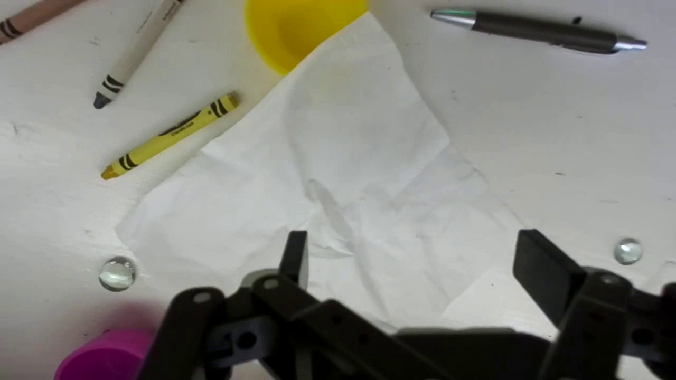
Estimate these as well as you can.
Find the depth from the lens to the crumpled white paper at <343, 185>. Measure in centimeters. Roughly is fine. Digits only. 24
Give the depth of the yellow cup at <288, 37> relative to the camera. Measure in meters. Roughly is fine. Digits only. 0.21
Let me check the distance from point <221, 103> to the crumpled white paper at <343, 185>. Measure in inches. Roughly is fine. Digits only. 3
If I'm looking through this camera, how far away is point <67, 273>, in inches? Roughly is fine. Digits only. 9
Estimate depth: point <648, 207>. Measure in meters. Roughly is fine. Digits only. 0.27
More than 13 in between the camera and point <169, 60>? No.
